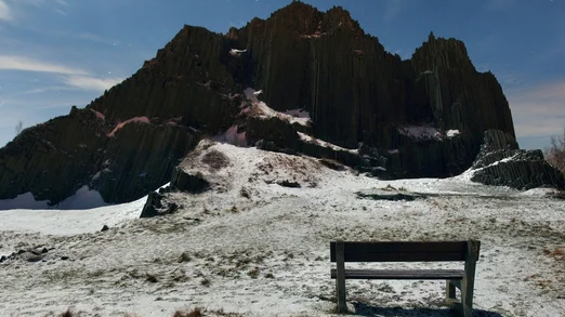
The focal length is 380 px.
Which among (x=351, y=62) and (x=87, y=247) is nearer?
(x=87, y=247)

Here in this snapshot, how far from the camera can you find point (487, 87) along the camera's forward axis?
61081 millimetres

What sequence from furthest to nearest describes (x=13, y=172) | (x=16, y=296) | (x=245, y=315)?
(x=13, y=172) → (x=16, y=296) → (x=245, y=315)

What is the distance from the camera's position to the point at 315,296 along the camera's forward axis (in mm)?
8168

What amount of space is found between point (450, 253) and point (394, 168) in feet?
140

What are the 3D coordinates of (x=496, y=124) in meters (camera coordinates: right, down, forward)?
(32.24, -5.09, 59.00)

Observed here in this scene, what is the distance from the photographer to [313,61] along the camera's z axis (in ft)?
178

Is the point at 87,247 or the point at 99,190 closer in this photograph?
the point at 87,247

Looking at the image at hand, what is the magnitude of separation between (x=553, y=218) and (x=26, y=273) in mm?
20773

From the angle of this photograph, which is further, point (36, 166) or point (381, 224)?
point (36, 166)

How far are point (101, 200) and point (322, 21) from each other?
42.5m

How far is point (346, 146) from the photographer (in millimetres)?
49892

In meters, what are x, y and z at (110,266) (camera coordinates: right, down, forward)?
(-5.48, 3.45, 12.06)

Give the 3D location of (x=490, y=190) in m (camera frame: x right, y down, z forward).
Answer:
(15.44, 2.40, 29.03)

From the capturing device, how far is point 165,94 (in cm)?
4548

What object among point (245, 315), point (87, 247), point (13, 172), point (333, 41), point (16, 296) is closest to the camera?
point (245, 315)

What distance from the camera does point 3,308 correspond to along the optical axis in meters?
7.78

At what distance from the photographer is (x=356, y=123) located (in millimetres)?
51478

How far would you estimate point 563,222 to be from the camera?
16.2 metres

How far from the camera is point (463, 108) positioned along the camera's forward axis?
184ft

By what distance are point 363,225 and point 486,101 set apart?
52087mm

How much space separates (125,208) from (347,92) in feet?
115

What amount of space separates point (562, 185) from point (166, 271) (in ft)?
92.5
